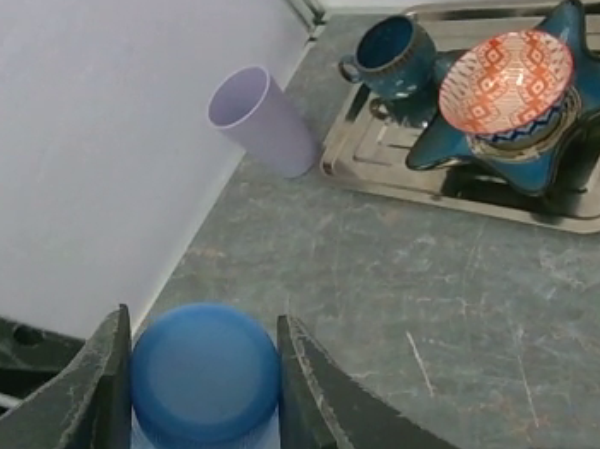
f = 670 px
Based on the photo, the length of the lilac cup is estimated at 14 cm.
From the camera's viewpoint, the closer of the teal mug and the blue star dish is the blue star dish.
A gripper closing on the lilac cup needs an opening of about 8 cm.
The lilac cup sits 74 cm from the camera.
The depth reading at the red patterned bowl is 65 cm.
